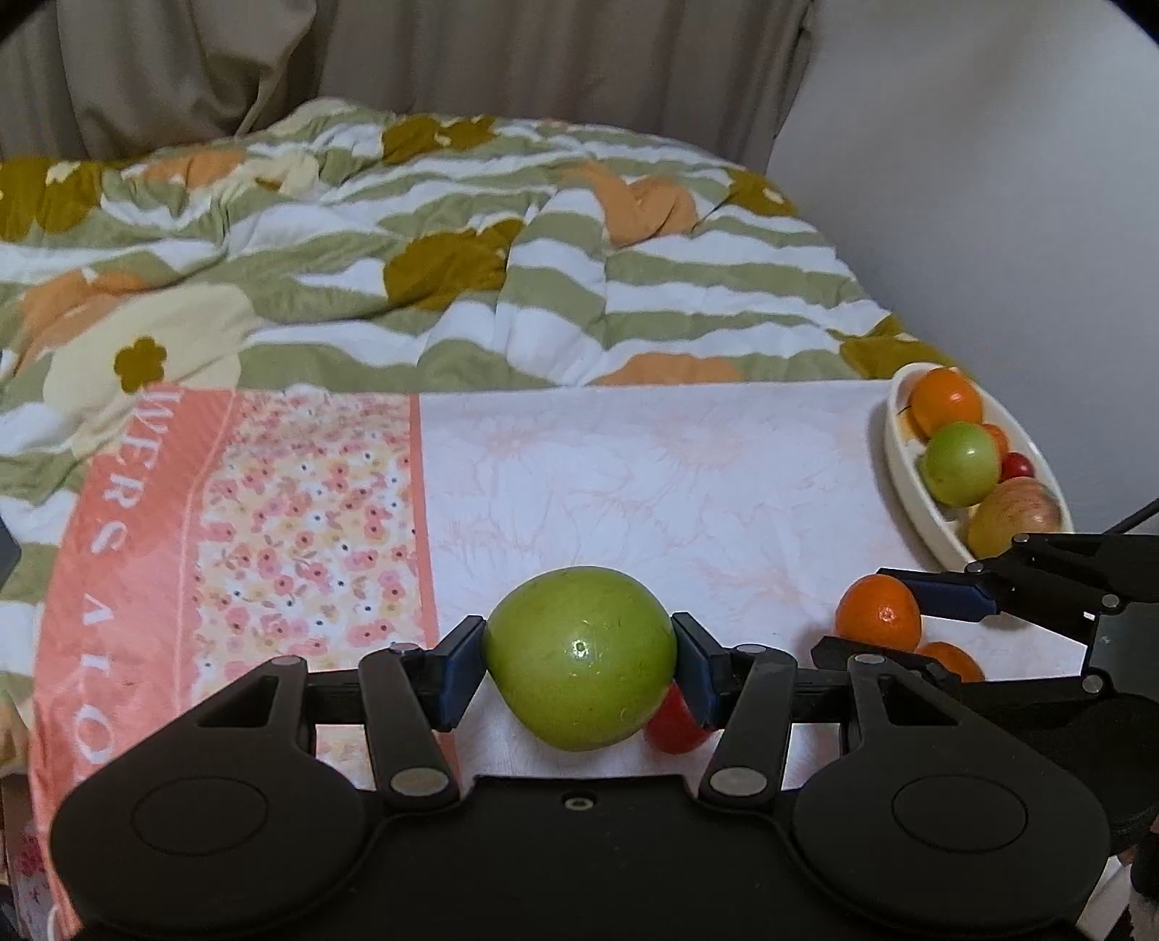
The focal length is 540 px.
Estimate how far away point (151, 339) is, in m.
0.432
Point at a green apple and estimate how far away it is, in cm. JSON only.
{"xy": [581, 645], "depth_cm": 12.1}
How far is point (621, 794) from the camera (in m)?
0.061
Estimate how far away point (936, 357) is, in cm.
56.2
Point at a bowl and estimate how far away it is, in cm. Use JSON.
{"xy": [939, 524], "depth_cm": 24.7}
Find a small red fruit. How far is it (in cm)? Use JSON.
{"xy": [674, 733], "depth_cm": 18.5}
